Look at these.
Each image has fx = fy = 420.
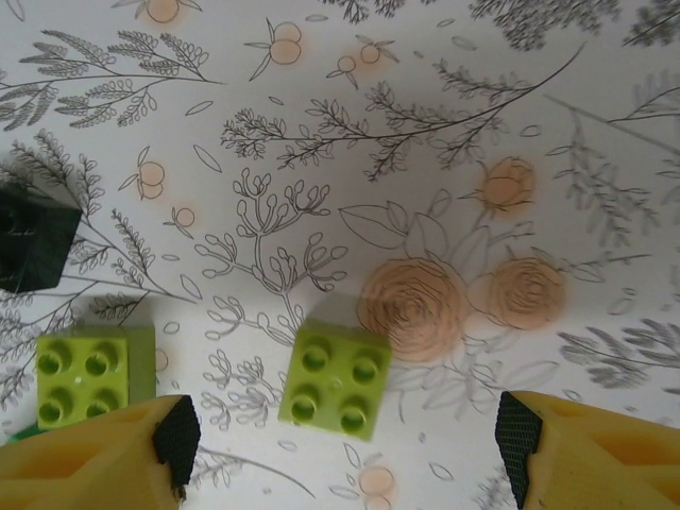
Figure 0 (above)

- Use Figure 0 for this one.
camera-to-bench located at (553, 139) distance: 14.6 centimetres
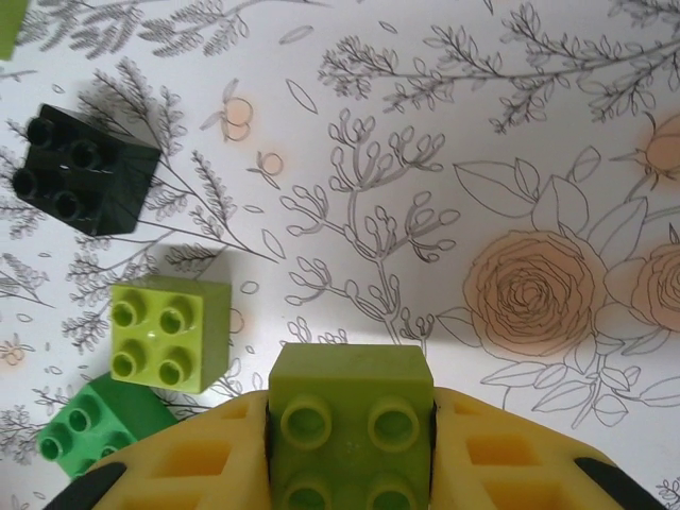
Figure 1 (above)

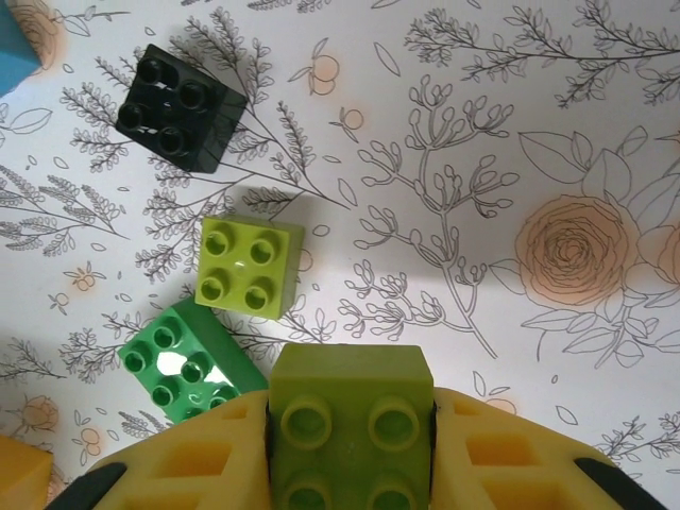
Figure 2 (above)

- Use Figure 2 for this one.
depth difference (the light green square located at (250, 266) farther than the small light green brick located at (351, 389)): 6.2 centimetres
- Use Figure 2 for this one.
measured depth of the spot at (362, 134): 14.8 centimetres
